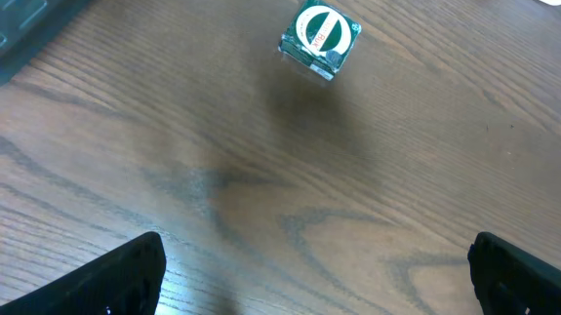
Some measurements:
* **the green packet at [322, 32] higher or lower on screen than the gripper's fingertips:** higher
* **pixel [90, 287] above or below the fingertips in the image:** below
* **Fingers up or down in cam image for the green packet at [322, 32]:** up
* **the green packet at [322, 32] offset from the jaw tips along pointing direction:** 251 mm
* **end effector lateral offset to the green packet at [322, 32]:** right 8 mm
